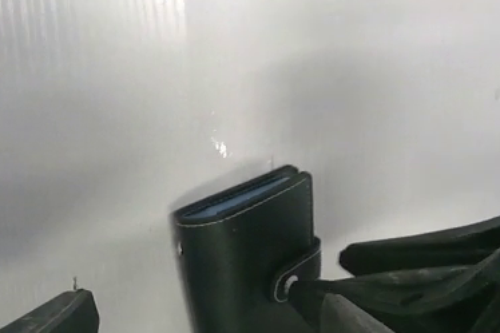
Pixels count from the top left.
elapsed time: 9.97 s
is the gripper right of the card holder at (243, 285)
no

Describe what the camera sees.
A dark wallet or card holder with a snap strap stands upright against a pale, slightly shiny surface. Dark gripper fingers come in from the lower left and right, with the right one close to the strap.

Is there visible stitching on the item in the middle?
Yes, light stitching runs along its edges.

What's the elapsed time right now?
The elapsed time is 9.97 s.

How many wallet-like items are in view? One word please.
One

